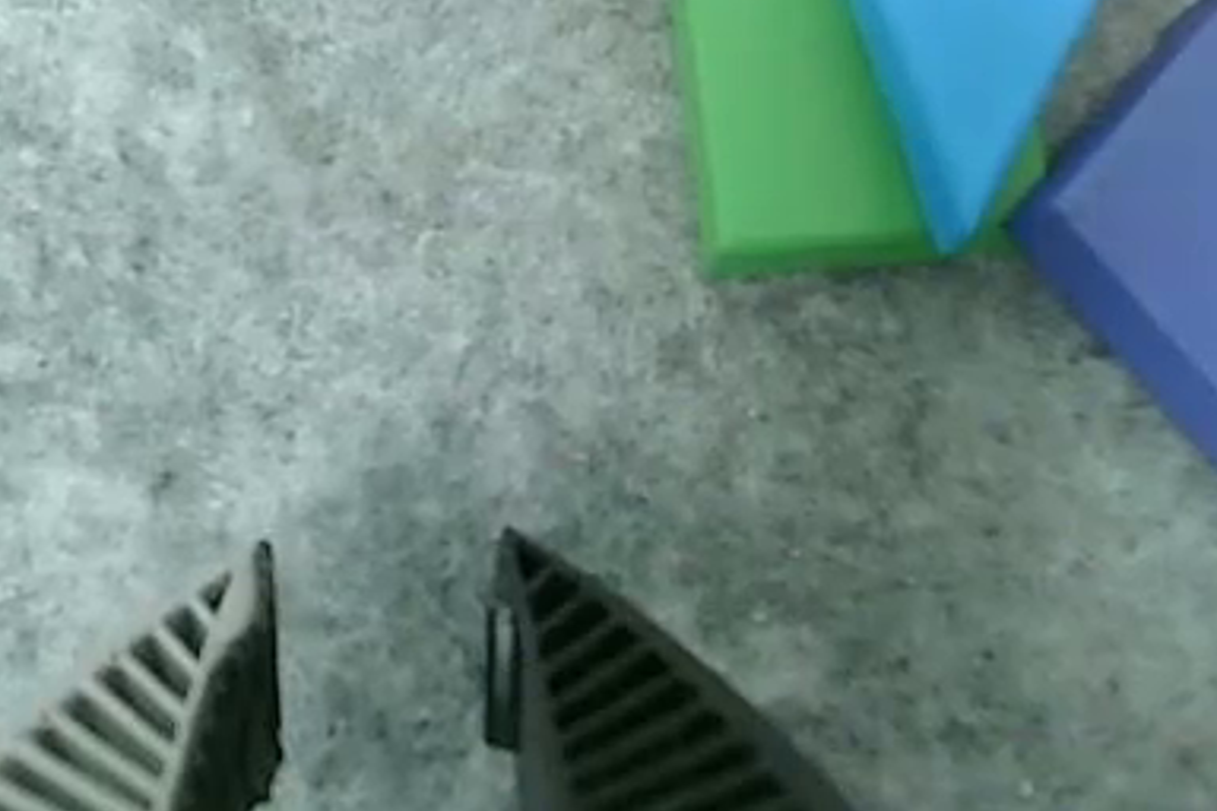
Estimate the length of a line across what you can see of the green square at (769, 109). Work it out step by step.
Physical size ≈ 1.9 cm
Endpoints: (688, 120), (879, 96)
Size in the image = √((879 − 688)² + (120 − 96)²) = 193 px
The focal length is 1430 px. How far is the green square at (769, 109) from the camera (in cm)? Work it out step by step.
Distance from the camera = focal length × physical size / size in the image = 1430 × 1.9 / 193 = 14.1 cm
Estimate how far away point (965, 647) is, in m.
0.14
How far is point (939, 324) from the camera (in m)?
0.15
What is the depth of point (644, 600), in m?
0.14
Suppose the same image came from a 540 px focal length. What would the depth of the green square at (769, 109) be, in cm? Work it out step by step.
Distance from the camera = focal length × physical size / size in the image = 540 × 1.9 / 193 = 5.3 cm
